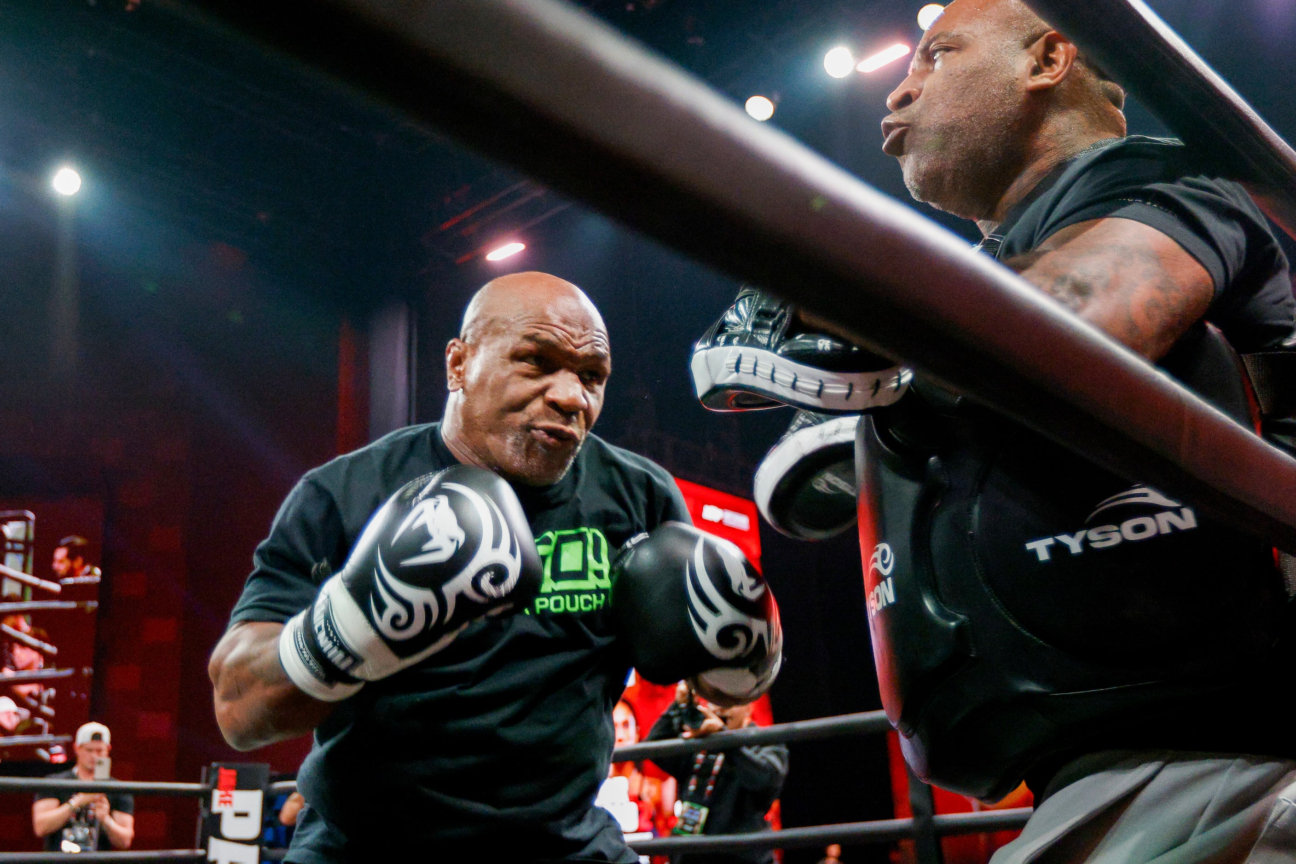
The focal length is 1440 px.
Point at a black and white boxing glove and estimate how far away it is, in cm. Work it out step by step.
Pixel: (413, 582)
Edge pixels: (292, 680), (517, 502)
Apparent size = sqrt((517 - 292)^2 + (680 - 502)^2) = 287 px
Real size ≈ 30.0 cm
Depth = focal length * real size / apparent size = 1440 * 30.0 / 287 = 150.5 cm
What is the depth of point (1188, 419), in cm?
97.1
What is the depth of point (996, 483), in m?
1.29
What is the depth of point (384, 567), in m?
1.48
